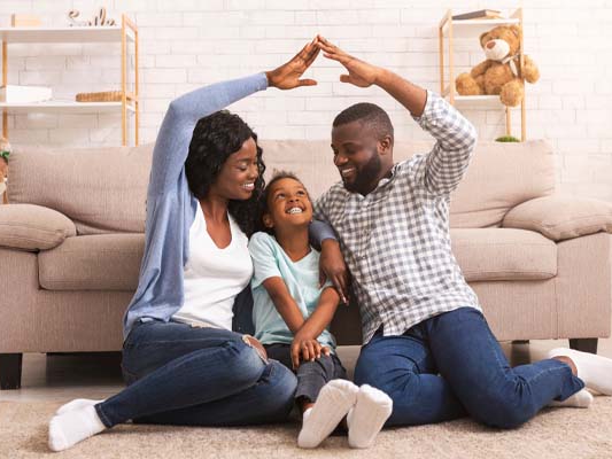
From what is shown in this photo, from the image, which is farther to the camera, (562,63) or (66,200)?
(562,63)

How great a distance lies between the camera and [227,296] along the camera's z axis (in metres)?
2.12

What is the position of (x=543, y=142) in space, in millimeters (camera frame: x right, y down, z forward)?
(896, -327, 3273)

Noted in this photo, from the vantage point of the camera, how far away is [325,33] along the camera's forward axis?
4.41 metres

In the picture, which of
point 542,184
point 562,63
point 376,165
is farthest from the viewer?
point 562,63

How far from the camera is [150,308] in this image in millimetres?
2005

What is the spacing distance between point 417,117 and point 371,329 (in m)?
0.53

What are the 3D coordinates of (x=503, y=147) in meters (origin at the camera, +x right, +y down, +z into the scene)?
(0.74, -0.31, 3.24)

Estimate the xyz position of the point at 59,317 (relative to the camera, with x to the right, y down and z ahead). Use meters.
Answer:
(-0.72, 0.26, 2.53)

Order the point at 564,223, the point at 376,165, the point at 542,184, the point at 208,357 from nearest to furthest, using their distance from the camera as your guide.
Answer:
1. the point at 208,357
2. the point at 376,165
3. the point at 564,223
4. the point at 542,184

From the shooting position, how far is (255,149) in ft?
7.14

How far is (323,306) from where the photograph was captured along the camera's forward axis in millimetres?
2114

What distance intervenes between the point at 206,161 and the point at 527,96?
108 inches

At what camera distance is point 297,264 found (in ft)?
7.34

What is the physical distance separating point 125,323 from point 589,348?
1464 mm

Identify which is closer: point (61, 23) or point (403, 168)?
point (403, 168)

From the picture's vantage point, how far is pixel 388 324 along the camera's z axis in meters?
2.10

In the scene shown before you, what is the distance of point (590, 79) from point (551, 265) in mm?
2116

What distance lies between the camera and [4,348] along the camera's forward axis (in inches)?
98.8

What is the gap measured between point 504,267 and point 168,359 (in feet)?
3.68

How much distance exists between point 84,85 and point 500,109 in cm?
214

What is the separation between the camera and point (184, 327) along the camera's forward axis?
77.1 inches

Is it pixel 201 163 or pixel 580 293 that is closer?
pixel 201 163
